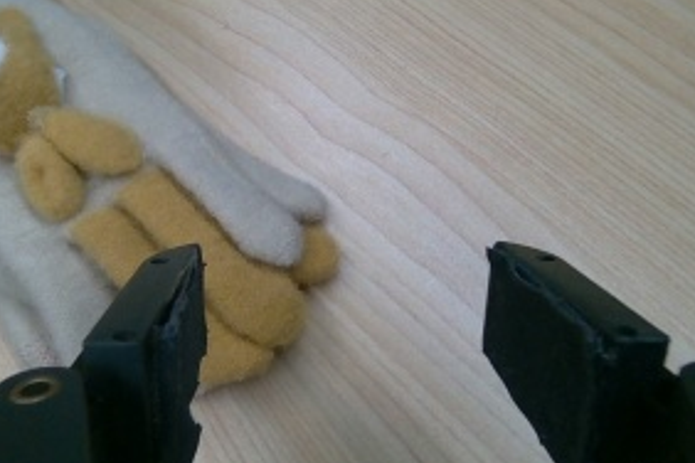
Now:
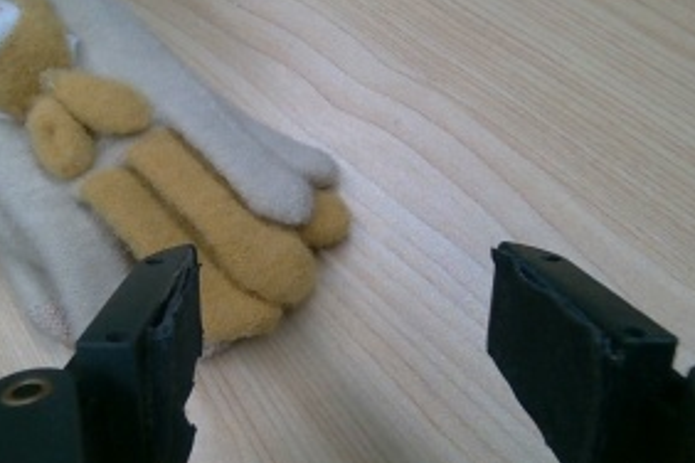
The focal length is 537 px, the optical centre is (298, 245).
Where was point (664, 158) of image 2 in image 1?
[641, 196]
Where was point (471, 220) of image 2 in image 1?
[457, 256]
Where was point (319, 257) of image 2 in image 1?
[309, 295]
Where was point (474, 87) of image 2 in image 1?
[460, 119]
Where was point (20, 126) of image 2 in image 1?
[8, 165]
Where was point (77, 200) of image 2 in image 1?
[68, 242]
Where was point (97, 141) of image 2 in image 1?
[87, 181]
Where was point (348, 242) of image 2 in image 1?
[338, 279]
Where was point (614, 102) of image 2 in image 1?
[595, 137]
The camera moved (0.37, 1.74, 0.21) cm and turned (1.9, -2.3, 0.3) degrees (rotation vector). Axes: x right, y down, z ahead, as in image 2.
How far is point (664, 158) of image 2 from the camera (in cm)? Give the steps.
Match in image 1: (641, 196)
Lens distortion: small
Without the rotation = (641, 196) rotated by (-1.9, 2.3, -0.3) degrees = (671, 211)
Shift in y = 211 − 158 = 53 px
Pixels from centre = 211 − 245 = -34 px
Depth = (focal length × move down − pixels from centre × move ahead) / shift = (537 × 1.74 − (-34) × 0.21) / 53 = (934.38 − (-7.14)) / 53 = 941.52 / 53 = 17.8 cm
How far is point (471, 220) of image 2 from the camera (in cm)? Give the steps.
Match in image 1: (457, 256)
Lens distortion: small
Without the rotation = (457, 256) rotated by (-1.9, 2.3, -0.3) degrees = (481, 273)
Shift in y = 273 − 220 = 53 px
Pixels from centre = 273 − 245 = 28 px
Depth = (focal length × move down − pixels from centre × move ahead) / shift = (537 × 1.74 − 28 × 0.21) / 53 = (934.38 − 5.88) / 53 = 928.5 / 53 = 17.5 cm
